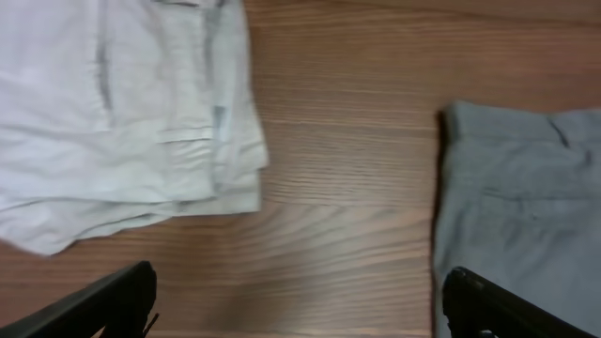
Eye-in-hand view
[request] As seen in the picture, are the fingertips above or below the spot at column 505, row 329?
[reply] In the picture, the fingertips are above the spot at column 505, row 329.
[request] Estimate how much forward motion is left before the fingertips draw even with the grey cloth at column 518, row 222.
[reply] 20.4 centimetres or so.
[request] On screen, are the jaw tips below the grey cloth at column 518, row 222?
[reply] Yes.
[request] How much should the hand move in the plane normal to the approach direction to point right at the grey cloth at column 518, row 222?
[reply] Go 24.1 centimetres to the right and 12.7 centimetres down.
